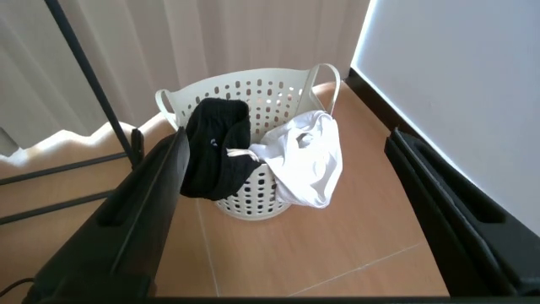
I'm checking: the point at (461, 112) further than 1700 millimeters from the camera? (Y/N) N
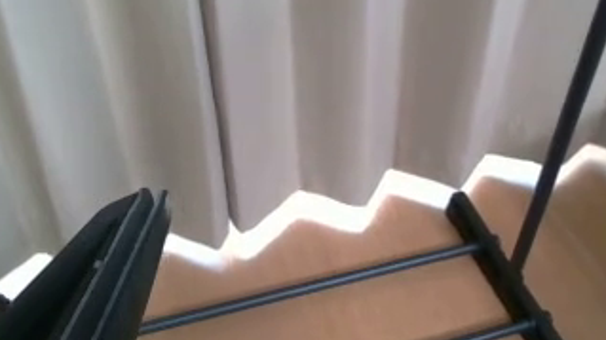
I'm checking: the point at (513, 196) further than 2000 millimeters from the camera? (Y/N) N
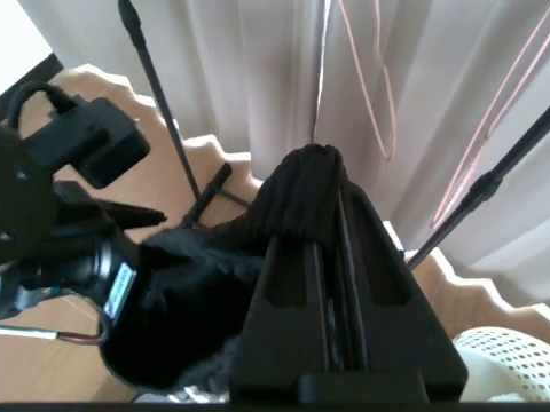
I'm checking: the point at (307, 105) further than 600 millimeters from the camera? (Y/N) Y
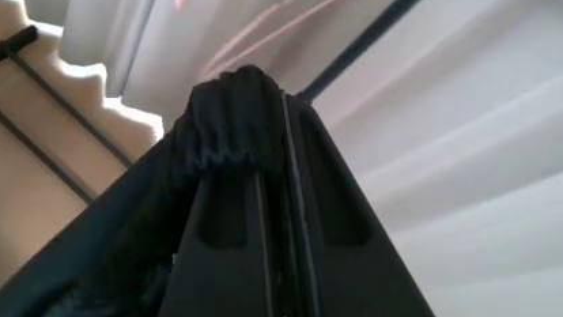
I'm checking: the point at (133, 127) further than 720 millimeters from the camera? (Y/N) Y
